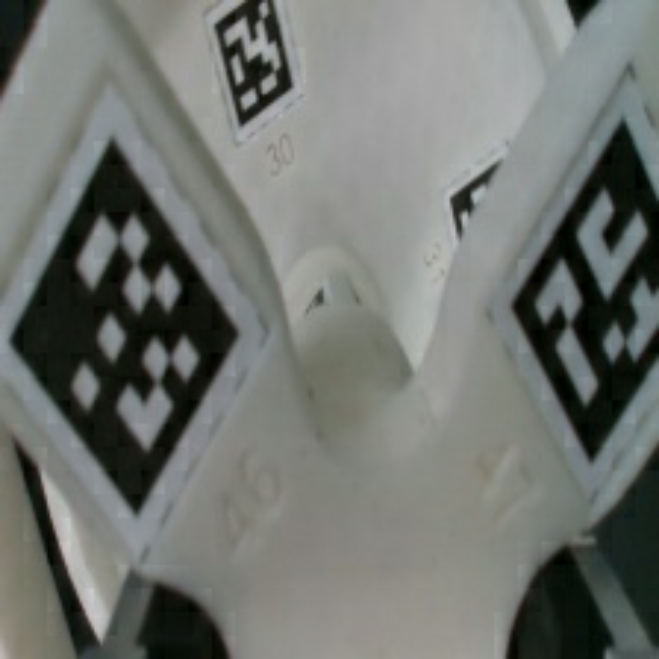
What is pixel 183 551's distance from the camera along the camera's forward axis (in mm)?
49

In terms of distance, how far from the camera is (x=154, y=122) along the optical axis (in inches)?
1.64
